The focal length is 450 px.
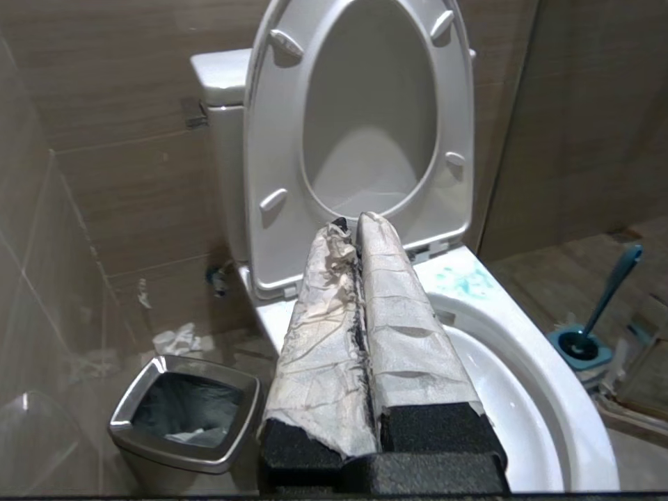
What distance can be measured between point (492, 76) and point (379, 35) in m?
0.56

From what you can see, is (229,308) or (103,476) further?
(229,308)

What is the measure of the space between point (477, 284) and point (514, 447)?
0.875 ft

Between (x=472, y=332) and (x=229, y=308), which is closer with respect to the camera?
(x=472, y=332)

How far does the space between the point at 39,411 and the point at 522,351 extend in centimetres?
68.0

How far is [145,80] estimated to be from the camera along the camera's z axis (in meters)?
0.83

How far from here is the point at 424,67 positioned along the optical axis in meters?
0.68

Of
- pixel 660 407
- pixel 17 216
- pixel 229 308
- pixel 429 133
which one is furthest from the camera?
pixel 229 308

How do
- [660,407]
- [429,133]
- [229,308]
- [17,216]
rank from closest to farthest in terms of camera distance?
1. [17,216]
2. [429,133]
3. [660,407]
4. [229,308]

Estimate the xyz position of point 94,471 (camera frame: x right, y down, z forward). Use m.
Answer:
(-0.372, 0.343, 0.678)

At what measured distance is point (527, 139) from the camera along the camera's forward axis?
3.856 feet

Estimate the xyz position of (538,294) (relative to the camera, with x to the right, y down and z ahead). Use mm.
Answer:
(584, 127, 1334)

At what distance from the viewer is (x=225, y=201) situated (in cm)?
74.9

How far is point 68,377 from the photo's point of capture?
0.66 metres

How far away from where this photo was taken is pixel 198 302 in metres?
1.23

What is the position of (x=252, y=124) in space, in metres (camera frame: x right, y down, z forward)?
(-0.112, -0.170, 0.618)

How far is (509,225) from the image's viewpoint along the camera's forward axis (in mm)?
1345

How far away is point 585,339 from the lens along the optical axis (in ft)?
3.38

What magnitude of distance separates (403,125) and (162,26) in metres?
0.46

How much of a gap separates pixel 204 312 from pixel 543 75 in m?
1.04

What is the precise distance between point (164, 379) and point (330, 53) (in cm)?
63.2

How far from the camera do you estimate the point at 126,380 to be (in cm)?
102.8

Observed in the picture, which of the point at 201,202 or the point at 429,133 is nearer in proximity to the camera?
the point at 429,133
